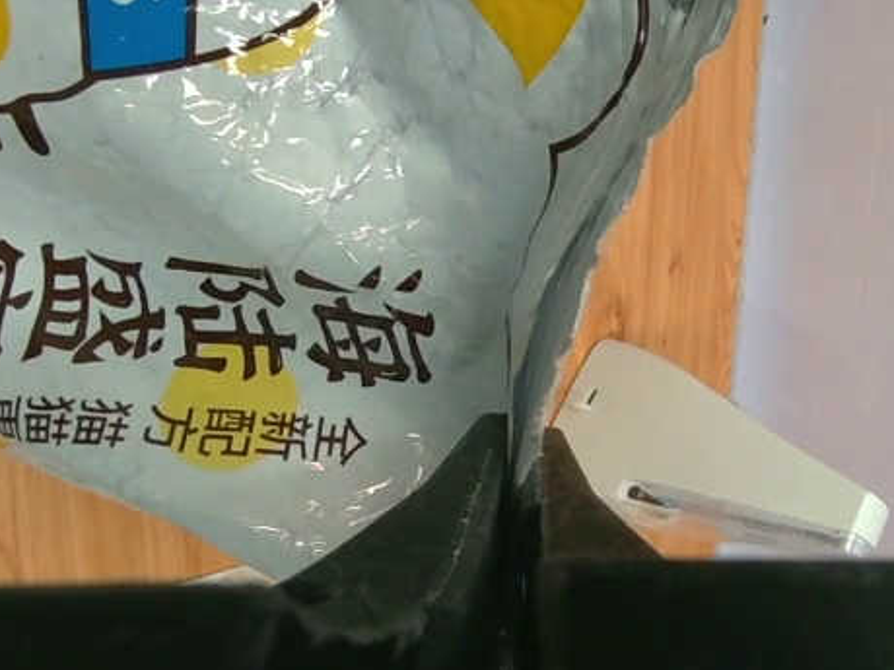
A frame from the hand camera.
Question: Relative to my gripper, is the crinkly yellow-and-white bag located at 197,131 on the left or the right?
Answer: Left.

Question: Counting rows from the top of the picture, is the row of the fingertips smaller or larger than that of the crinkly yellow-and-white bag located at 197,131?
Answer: Larger.

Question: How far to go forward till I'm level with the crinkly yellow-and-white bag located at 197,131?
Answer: 2.9 centimetres.

